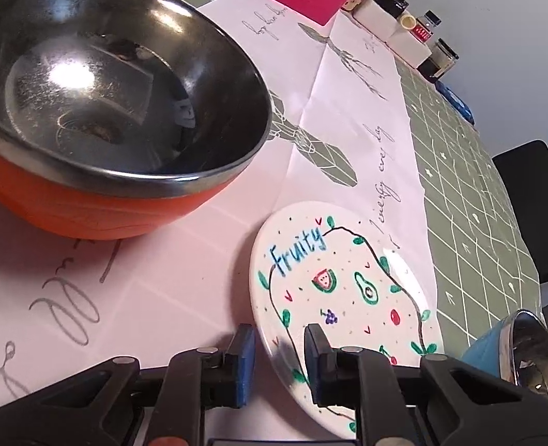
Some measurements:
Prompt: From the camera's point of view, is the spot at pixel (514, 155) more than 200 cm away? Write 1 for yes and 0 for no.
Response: 0

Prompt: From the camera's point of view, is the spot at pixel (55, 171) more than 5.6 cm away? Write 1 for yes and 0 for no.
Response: 1

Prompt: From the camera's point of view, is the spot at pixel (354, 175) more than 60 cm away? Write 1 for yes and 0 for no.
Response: 0

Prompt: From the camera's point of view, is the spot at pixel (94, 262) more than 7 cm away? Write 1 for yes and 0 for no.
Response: 1

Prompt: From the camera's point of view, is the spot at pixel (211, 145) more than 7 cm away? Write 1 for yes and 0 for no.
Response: 1

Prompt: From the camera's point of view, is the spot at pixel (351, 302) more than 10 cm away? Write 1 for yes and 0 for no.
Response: 1

